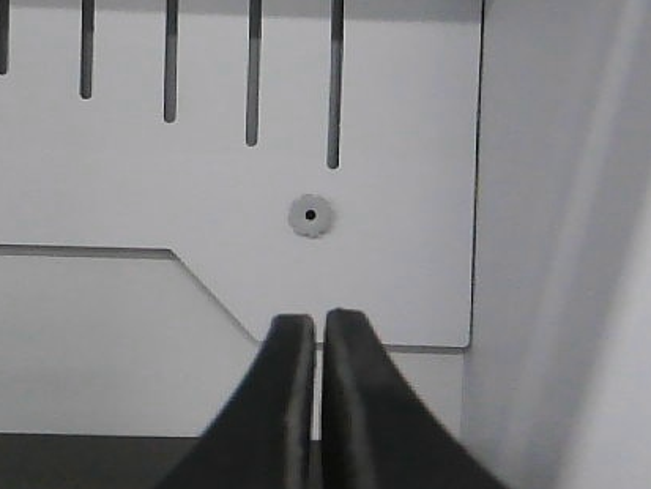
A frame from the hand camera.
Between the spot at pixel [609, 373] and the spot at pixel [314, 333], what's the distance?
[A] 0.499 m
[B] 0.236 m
A
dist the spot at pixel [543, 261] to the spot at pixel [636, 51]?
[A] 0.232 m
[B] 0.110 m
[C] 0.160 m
A
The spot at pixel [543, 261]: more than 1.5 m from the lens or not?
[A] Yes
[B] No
B
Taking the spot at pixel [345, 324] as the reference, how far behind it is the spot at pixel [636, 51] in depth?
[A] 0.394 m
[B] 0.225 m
A
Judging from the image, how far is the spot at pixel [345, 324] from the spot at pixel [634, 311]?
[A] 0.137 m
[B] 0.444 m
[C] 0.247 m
B
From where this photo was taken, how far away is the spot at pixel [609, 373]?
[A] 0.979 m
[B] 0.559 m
B
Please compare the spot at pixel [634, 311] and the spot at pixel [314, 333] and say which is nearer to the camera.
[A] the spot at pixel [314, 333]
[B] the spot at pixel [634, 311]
A
